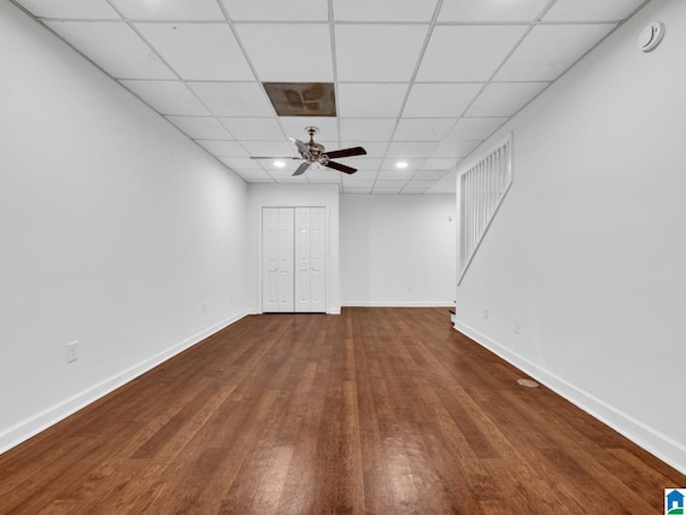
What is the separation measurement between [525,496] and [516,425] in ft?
2.38

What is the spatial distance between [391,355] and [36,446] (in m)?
2.93

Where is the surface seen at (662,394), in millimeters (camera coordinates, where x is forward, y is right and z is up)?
(1785, 1734, -745)

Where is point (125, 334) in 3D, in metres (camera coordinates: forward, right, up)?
(2.94, -1.89, -0.67)

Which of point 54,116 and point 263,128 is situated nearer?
point 54,116

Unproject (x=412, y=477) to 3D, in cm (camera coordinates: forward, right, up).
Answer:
(161, 34, -106)

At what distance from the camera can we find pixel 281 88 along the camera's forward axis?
2.91 metres

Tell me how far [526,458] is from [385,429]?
775 millimetres

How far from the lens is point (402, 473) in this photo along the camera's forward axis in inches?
64.6

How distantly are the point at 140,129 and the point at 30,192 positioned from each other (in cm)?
135

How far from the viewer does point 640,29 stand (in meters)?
1.95

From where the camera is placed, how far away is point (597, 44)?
89.8 inches

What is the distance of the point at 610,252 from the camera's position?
7.10ft

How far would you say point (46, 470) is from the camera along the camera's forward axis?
1.68 m

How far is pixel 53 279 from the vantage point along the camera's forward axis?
2228 mm

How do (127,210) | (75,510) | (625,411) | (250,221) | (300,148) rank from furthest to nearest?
(250,221)
(300,148)
(127,210)
(625,411)
(75,510)

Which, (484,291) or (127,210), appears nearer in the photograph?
(127,210)

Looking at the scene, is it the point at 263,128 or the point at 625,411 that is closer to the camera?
the point at 625,411

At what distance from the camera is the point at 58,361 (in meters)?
2.25

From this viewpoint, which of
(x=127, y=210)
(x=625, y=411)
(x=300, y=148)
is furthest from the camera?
(x=300, y=148)

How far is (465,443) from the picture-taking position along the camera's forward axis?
1.92m

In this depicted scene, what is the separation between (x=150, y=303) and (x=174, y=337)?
625mm

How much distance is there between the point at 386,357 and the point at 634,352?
7.12 feet
